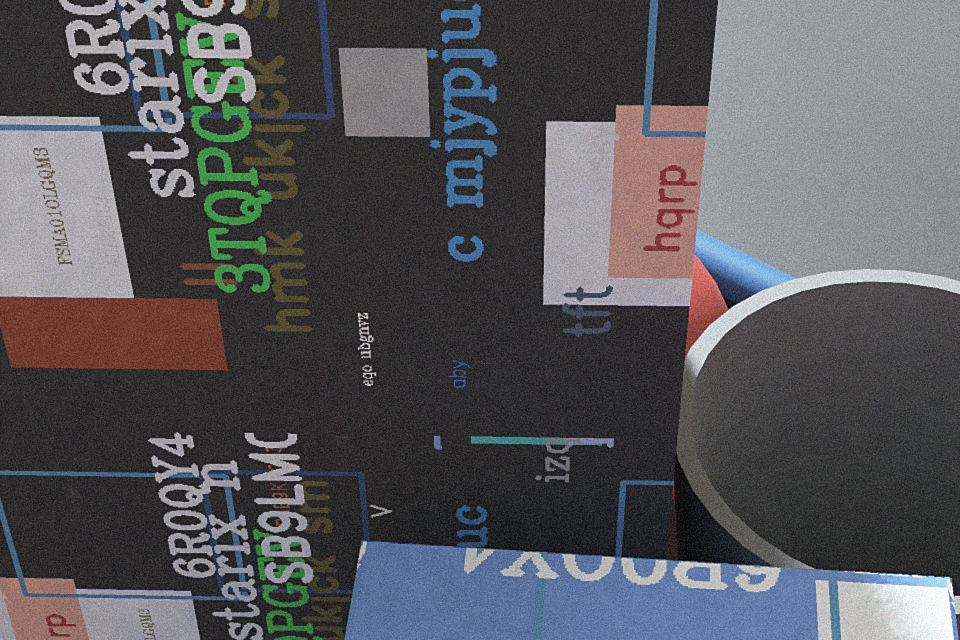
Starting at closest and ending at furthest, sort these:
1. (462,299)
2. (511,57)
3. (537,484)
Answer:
(511,57) < (462,299) < (537,484)

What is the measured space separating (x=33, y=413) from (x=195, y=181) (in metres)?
0.047

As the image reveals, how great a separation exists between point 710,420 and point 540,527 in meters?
0.055

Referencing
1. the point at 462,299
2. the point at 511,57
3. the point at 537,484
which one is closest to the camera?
the point at 511,57

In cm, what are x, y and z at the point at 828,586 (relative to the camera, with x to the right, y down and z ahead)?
(4.4, 3.3, 22.9)

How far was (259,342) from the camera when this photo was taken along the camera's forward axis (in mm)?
230

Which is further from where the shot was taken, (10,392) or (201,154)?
(10,392)

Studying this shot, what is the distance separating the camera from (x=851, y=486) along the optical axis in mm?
329

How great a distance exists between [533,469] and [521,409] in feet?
0.038

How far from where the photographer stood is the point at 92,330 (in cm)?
23.0

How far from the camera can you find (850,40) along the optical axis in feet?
1.770

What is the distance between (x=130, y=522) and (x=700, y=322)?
0.497 ft

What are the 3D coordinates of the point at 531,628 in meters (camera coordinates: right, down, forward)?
(0.006, 0.038, 0.225)

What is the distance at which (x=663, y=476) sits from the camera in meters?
0.245

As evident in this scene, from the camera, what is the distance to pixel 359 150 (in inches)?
8.21

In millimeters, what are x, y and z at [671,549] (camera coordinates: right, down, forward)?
(42, 50, 402)

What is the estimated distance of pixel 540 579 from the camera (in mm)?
230

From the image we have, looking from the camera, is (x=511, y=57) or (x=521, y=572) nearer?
(x=511, y=57)

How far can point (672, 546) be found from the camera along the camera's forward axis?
0.402 meters

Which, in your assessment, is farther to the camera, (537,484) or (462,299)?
(537,484)

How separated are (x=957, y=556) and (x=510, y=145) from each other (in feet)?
0.517

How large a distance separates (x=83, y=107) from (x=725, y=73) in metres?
0.346

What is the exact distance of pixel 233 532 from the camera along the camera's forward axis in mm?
256
